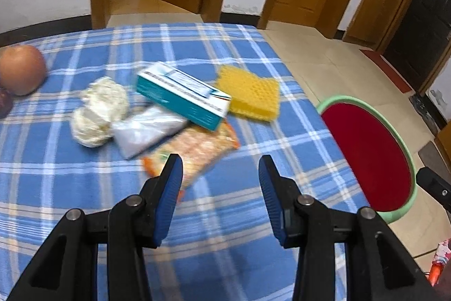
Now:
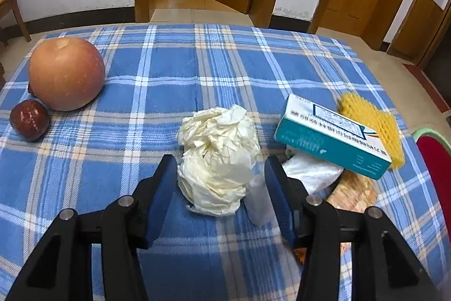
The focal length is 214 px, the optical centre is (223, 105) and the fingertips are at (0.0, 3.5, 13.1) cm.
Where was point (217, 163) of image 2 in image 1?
[85, 111]
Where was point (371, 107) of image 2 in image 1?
[250, 75]
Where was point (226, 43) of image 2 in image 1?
[134, 38]
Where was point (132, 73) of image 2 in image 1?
[65, 67]
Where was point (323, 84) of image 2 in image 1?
[209, 61]
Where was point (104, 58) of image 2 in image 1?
[48, 58]
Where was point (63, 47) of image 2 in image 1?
[18, 51]
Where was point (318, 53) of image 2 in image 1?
[215, 38]
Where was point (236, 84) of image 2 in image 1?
[132, 66]
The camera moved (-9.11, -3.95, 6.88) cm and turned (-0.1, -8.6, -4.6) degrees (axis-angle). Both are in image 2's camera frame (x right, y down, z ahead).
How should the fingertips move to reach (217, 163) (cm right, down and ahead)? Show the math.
In image 1: (85, 111)
Lens distortion: too large to triangulate
Estimated depth: about 11.4 cm
Right of the camera = (x - centre x) * depth / focal length = (217 - 223) * 11.4 / 214 = -0.3 cm
Down from the camera = (y - centre y) * depth / focal length = (163 - 105) * 11.4 / 214 = 3.1 cm
From the fingertips = (right, down, depth) - fingertips = (-0.3, 3.1, 11.4) - (0.0, 3.5, 13.1) = (-0.3, -0.4, -1.7) cm
Between the fingers? yes
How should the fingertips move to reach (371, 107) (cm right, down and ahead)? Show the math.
In image 1: (250, 75)
Lens distortion: too large to triangulate
Estimated depth: about 20.5 cm
Right of the camera: about 17.2 cm
Down from the camera: about 0.3 cm
From the fingertips = (right, down, depth) - fingertips = (17.2, 0.3, 20.5) - (0.0, 3.5, 13.1) = (17.2, -3.2, 7.4) cm
Between the fingers? no
